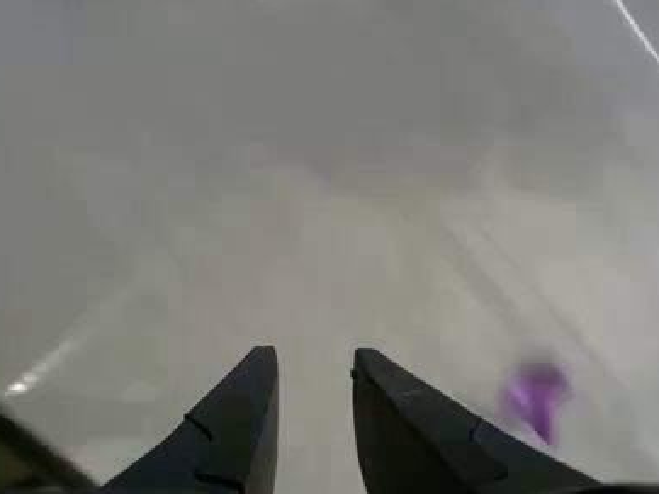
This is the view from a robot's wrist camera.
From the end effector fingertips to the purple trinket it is 0.097 m.
